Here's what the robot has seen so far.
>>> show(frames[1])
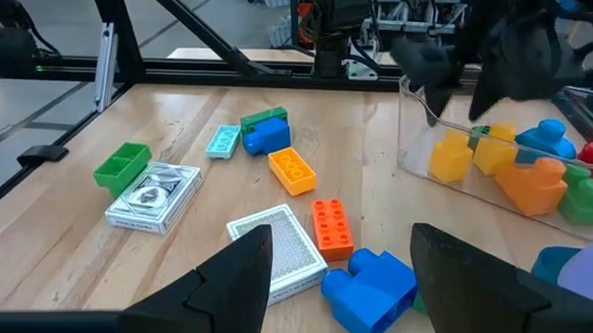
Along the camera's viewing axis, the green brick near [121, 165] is four hundred twelve millimetres out.
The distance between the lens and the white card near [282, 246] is three hundred twenty-five millimetres.
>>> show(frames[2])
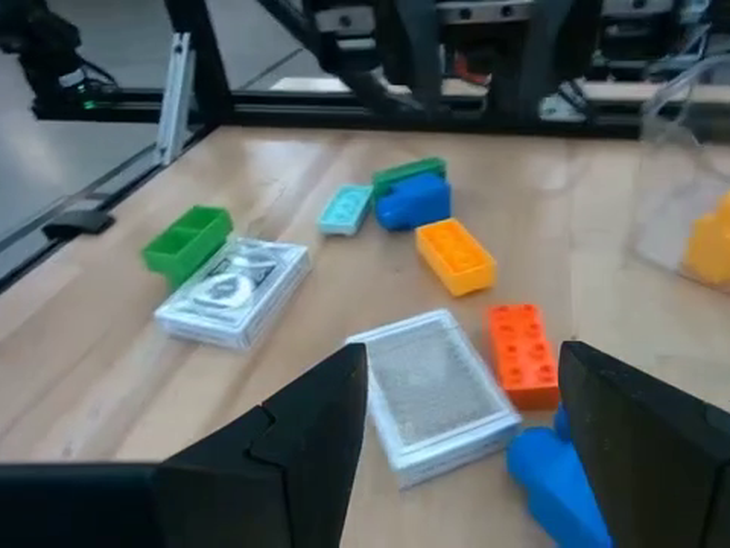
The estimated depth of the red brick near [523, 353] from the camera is two hundred sixty-three millimetres.
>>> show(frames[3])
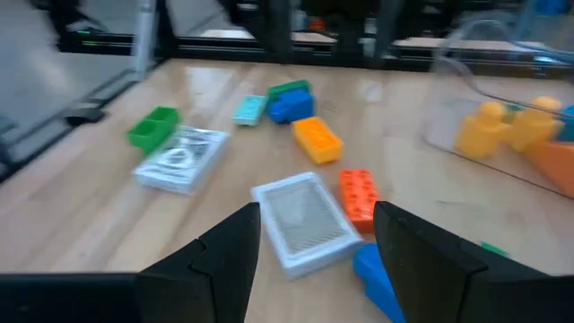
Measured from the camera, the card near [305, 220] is two hundred fifty-two millimetres away.
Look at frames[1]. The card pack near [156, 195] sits three hundred eighty-eight millimetres from the camera.
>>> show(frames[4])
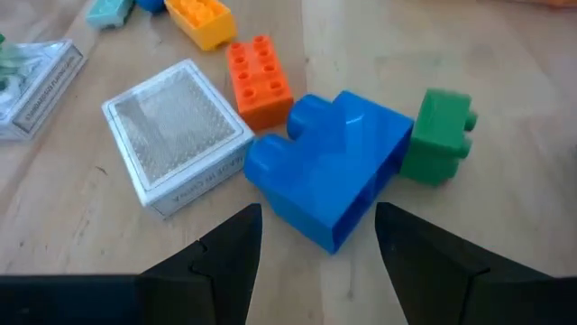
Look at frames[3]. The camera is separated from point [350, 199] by two hundred sixty-two millimetres.
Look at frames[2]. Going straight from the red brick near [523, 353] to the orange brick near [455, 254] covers ninety-nine millimetres.
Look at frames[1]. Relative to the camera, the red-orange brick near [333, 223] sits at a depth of three hundred forty-three millimetres.
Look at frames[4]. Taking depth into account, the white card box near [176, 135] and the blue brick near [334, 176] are ninety-six millimetres apart.
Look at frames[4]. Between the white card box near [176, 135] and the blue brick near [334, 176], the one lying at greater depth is the white card box.
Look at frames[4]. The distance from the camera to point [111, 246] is one hundred fifty-one millimetres.
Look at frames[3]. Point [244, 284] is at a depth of eighty-one millimetres.
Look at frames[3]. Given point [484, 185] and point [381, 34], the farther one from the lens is point [484, 185].
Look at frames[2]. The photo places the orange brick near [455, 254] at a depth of three hundred forty millimetres.
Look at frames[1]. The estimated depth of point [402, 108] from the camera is three hundred ninety-nine millimetres.
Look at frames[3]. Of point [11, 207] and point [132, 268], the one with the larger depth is point [11, 207].
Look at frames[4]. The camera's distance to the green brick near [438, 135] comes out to one hundred twenty-two millimetres.
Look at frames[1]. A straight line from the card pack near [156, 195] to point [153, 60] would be three hundred ninety-six millimetres long.
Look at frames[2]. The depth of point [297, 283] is three hundred sixty-four millimetres.
